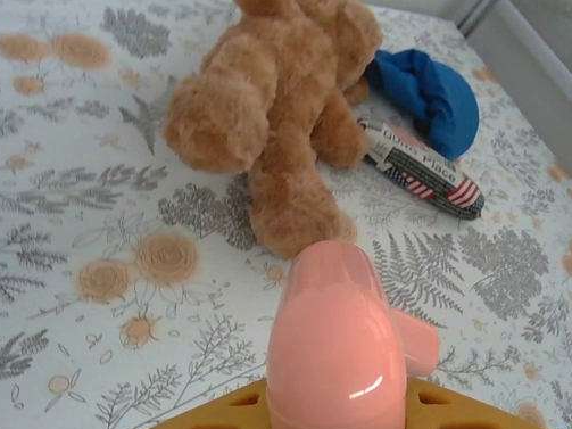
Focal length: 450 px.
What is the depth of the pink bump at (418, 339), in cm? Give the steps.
True size ≈ 4.6 cm
Endpoints: (412, 315), (428, 374)
Size in the image = √((428 − 412)² + (374 − 315)²) = 61 px
Distance from the camera = focal length × true size ÷ size in the image = 450 × 4.6 ÷ 61 = 33.9 cm
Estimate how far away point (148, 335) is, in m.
0.270
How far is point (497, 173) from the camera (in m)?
0.576
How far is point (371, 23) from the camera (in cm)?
41.8
